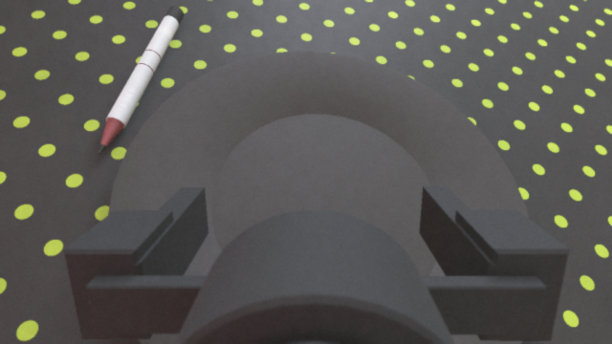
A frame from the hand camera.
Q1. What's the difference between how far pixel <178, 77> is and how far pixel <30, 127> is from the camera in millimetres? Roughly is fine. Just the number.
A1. 38

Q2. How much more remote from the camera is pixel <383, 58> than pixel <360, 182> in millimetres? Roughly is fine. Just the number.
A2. 72

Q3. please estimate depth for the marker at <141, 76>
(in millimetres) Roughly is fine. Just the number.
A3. 255

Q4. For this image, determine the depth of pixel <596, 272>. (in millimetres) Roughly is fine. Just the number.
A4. 236

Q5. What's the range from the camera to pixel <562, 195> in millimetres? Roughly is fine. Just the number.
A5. 265

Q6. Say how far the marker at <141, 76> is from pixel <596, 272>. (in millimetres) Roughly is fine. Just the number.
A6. 313

